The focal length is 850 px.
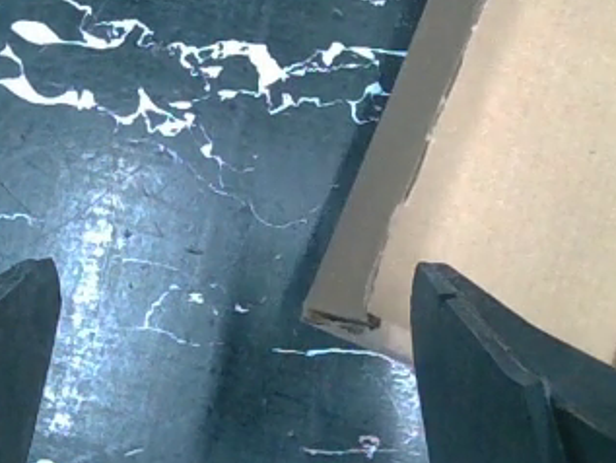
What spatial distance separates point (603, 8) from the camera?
0.25 meters

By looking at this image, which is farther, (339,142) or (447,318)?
(339,142)

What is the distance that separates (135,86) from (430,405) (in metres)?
0.16

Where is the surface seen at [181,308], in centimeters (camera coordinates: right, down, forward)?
(-3.8, 2.3, 25.2)

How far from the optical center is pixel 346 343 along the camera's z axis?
0.828 ft

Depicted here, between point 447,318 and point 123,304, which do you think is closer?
point 447,318

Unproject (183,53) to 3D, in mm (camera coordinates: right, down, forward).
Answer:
(-39, -55, 257)

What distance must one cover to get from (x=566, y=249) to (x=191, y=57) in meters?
0.13

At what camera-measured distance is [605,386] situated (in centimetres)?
9.1

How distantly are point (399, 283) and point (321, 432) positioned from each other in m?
0.05

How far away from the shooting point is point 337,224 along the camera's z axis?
25.4 centimetres

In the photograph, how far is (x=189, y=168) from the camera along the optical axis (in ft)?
0.84

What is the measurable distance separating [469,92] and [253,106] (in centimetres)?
6.5

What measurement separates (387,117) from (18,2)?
12.2 centimetres

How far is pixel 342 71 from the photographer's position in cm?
25.8

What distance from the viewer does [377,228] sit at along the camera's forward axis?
21.2cm

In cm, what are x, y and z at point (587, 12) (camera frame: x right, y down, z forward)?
(8.4, -6.6, 25.2)

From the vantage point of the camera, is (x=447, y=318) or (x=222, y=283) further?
(x=222, y=283)

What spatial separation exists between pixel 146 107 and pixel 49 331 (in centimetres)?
12.2

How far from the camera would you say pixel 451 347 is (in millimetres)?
118

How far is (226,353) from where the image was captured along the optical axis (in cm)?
25.2
